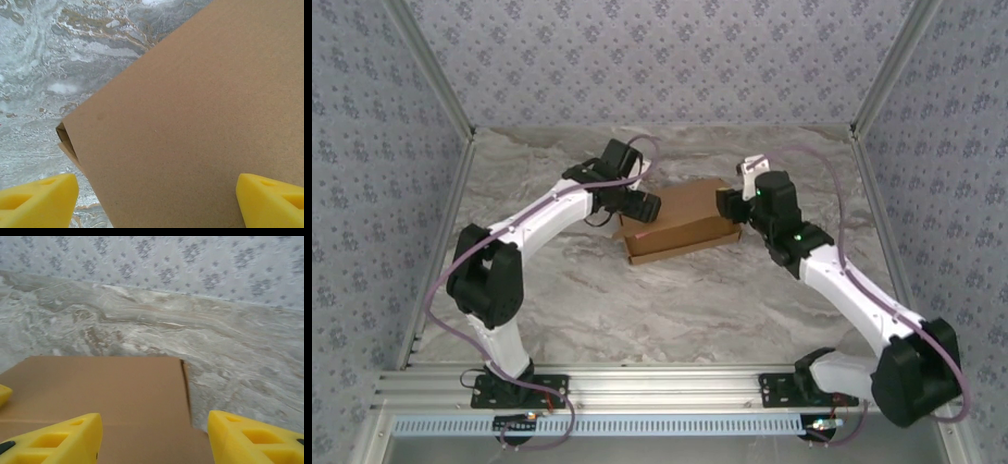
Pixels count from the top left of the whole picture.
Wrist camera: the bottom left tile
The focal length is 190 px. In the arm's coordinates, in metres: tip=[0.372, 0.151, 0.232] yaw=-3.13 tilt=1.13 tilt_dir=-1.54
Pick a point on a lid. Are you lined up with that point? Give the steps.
Lid: pixel (104, 383)
Spot straight below the gripper: (161, 460)
Offset right in the image ≈ -0.078 m
Offset up in the image ≈ 0.102 m
Image right, in the arm's axes = (cos(yaw), sin(yaw)) = (cos(-3.13), sin(-3.13)) = (-1.000, -0.012)
Image up, in the arm's axes = (-sin(yaw), cos(yaw)) = (0.012, -1.000)
Move = offset right · image right + offset up · image up = -0.078 · (-1.000, -0.012) + 0.102 · (0.012, -1.000) = (0.079, -0.101) m
Goal = tip + move = (0.372, 0.151) + (0.079, -0.101) = (0.451, 0.050) m
Length of the move = √(0.079² + (-0.101)²) = 0.128 m
Lined up (within 0.02 m)? 0.128 ≥ 0.02, so no
